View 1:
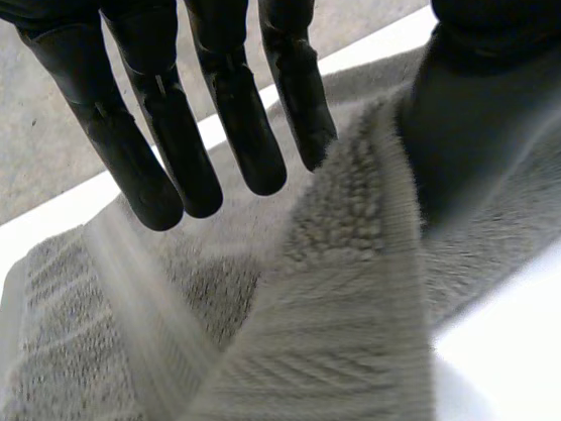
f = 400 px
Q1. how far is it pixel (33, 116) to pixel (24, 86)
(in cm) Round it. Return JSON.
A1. {"estimate_cm": 4}

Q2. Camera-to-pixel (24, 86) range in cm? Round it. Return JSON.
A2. {"estimate_cm": 52}

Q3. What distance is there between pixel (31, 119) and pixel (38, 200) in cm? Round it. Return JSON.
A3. {"estimate_cm": 11}

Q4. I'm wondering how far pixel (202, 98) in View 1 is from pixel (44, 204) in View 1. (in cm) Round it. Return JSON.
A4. {"estimate_cm": 29}

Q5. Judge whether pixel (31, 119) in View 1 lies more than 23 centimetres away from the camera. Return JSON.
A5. {"estimate": true}

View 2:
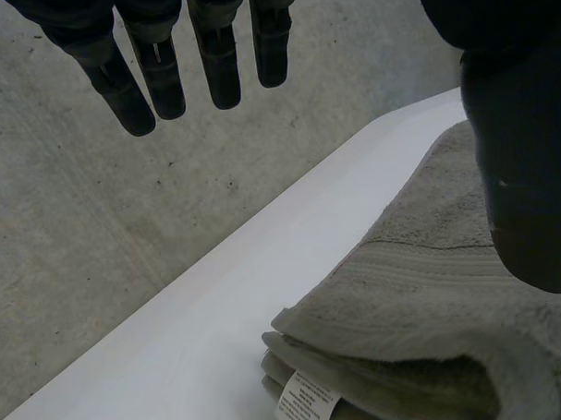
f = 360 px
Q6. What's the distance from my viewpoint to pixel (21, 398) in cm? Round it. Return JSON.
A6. {"estimate_cm": 50}

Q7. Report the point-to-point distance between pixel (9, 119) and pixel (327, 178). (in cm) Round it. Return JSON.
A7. {"estimate_cm": 50}

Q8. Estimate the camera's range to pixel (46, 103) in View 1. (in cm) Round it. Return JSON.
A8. {"estimate_cm": 54}

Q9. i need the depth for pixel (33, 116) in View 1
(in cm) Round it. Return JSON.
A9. {"estimate_cm": 53}

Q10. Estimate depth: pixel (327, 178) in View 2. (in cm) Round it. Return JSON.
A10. {"estimate_cm": 66}

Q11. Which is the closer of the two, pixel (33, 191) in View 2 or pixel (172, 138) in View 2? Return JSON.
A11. {"estimate": "pixel (33, 191) in View 2"}

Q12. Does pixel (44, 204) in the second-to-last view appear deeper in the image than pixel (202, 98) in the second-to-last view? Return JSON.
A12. {"estimate": false}

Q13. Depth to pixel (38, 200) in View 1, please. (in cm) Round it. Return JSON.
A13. {"estimate_cm": 55}

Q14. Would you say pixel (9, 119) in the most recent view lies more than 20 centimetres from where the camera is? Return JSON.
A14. {"estimate": true}

